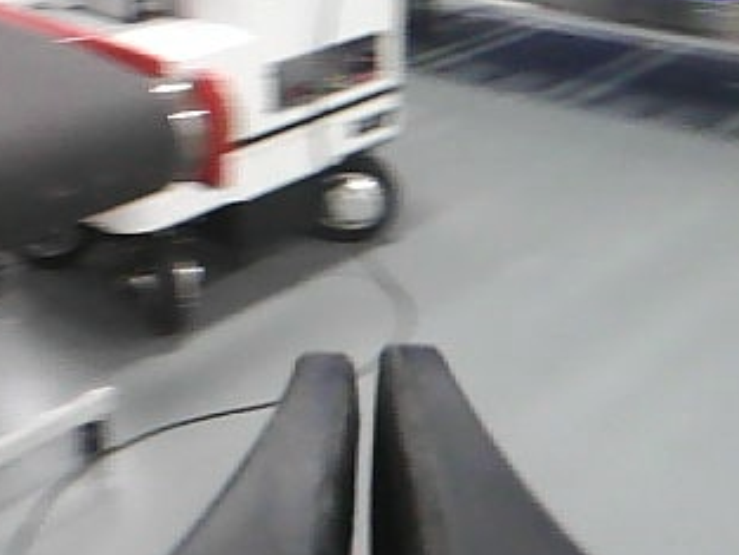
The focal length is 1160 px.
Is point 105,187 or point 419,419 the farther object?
point 105,187

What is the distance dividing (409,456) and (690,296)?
7.467ft

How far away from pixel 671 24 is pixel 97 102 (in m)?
2.436

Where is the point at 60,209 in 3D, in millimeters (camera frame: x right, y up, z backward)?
(-212, 47, -805)

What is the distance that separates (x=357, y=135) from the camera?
7.800 ft

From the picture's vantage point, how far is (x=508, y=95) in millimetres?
3443

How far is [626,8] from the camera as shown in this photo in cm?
309.9

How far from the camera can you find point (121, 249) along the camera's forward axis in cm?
226.0

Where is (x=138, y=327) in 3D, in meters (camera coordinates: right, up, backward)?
(-0.428, -0.090, -2.206)

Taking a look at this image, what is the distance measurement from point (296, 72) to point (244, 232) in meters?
0.340

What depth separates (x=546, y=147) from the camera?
3.056 meters

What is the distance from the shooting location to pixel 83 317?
2235mm

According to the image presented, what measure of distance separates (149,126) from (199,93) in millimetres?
75

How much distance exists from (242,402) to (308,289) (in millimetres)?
419

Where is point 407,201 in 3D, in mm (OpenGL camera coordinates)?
(91, 177, -2732)

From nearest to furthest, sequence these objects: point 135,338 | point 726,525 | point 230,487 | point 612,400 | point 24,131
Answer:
point 230,487
point 24,131
point 726,525
point 612,400
point 135,338

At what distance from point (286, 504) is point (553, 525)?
0.021 metres

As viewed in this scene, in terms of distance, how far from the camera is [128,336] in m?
2.178

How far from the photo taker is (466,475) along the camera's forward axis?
0.327 ft

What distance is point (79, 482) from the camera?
178.4 centimetres

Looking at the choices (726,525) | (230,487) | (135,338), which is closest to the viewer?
(230,487)

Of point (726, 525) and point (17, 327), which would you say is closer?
point (726, 525)

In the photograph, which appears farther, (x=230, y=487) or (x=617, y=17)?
(x=617, y=17)
